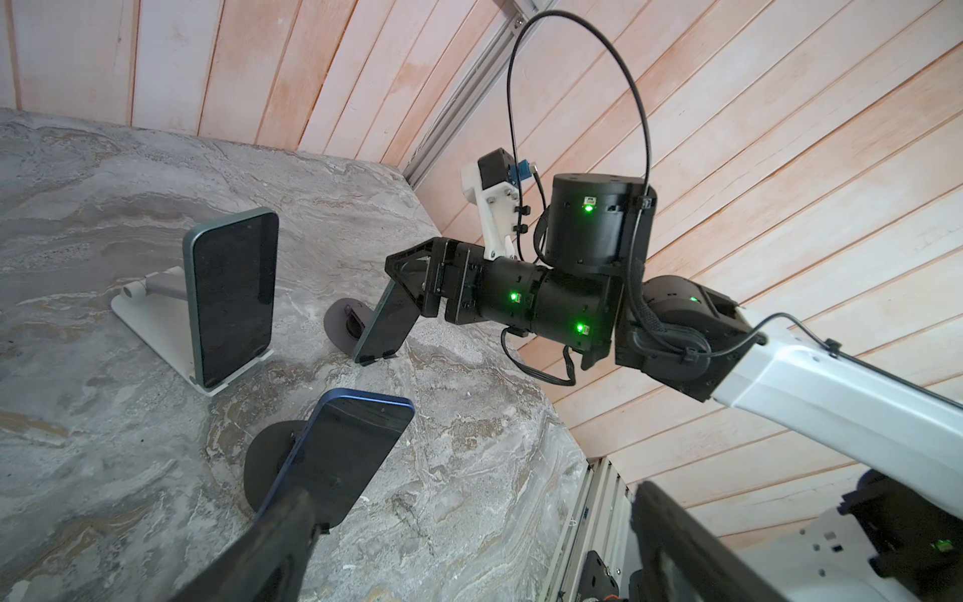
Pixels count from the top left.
If a spotlight crossed the photo starting at the left edge, would it light the white stand near (155, 314) before or after lighting the centre?
Answer: Before.
In a coordinate system for this image where y increases upward, would the green phone near (228, 245) get a lower y value than the blue phone near (356, 425)?
Answer: No.
Is the white stand near (155, 314)'s pixel x-coordinate greater than half the image width?
Answer: No.
